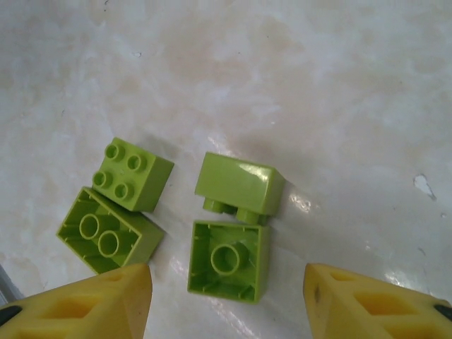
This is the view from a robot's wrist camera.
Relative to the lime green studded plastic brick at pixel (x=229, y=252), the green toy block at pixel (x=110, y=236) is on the left in the image.
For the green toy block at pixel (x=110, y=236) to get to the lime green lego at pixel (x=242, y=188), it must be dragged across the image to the right.
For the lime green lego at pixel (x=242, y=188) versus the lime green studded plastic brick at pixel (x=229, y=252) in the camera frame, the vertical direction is up.
